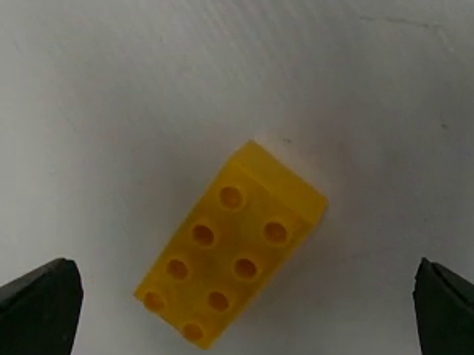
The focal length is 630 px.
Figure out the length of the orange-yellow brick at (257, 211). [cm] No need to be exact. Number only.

6

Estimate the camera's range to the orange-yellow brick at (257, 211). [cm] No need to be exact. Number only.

18

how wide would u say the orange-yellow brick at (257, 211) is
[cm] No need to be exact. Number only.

3

